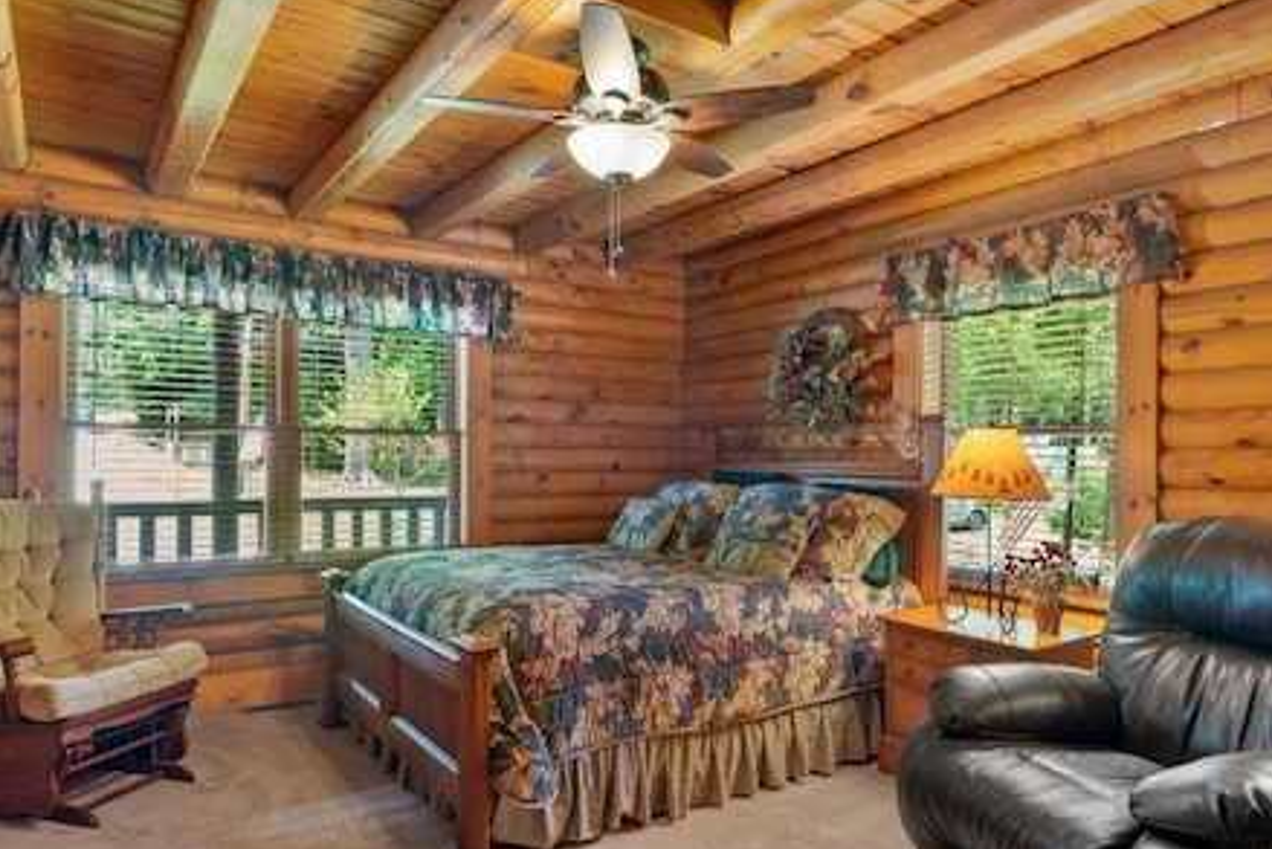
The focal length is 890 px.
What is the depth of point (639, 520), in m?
4.57
